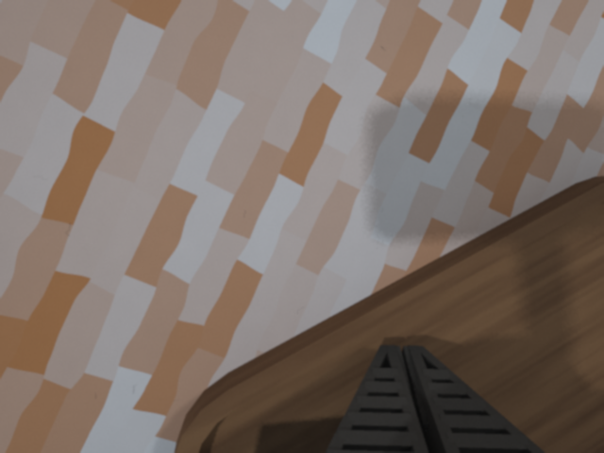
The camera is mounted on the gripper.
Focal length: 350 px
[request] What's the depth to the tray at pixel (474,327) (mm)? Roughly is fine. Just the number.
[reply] 137
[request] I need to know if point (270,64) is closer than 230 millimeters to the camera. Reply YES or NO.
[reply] YES
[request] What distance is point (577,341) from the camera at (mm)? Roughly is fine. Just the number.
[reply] 148
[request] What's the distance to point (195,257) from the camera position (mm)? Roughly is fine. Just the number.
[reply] 116
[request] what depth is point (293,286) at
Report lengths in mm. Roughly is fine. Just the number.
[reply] 124
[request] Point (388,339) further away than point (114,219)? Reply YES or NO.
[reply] YES
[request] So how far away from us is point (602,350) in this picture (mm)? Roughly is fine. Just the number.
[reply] 151
